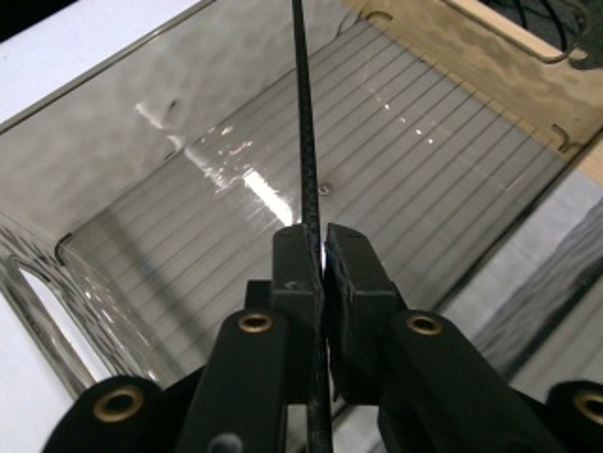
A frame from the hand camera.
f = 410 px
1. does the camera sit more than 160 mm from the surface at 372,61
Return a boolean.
True
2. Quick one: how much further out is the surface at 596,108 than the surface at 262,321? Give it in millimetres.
143 mm
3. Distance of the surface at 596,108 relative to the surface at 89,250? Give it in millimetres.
267 mm
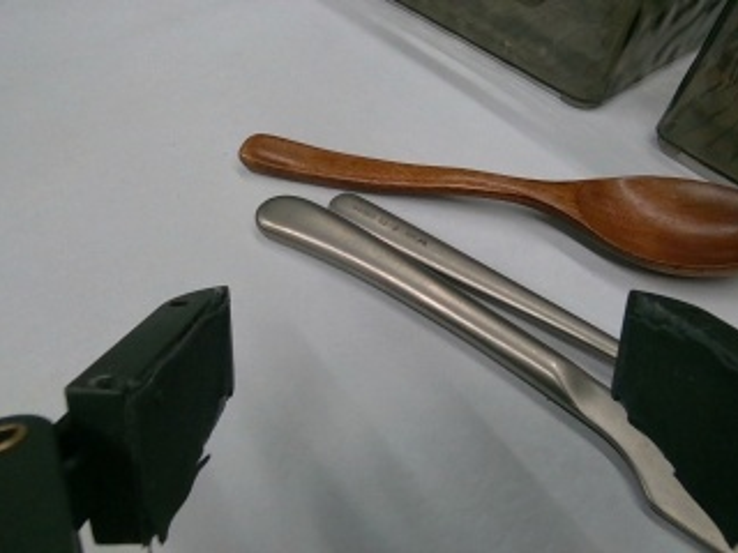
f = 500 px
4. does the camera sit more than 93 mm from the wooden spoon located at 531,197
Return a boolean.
True
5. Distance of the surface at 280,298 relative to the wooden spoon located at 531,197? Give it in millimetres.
88 mm
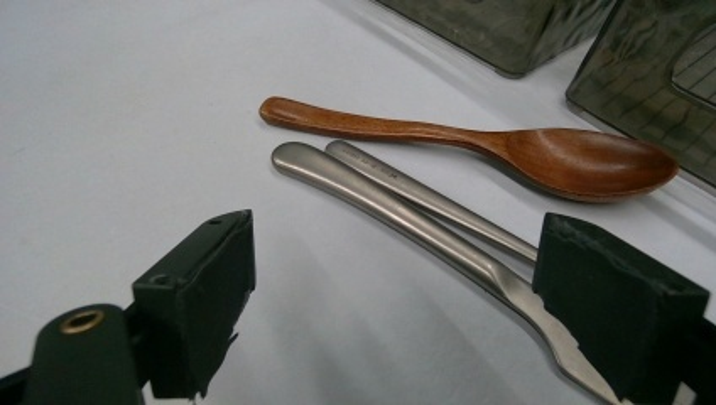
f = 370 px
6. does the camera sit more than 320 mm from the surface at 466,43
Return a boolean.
False
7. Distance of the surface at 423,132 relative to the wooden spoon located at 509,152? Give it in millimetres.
39 mm
